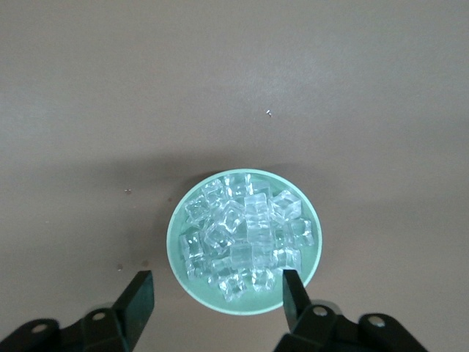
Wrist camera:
Input: With the gripper not moving, is it right or left that the ice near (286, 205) must go in the image to align with it?
Output: left
Input: Quick one: is the bowl near (253, 302) right or left of the gripper in the frame?
Output: right
Input: Which direction in the image, down or up, should the ice be moved toward the bowl near (253, 302)?
Output: down
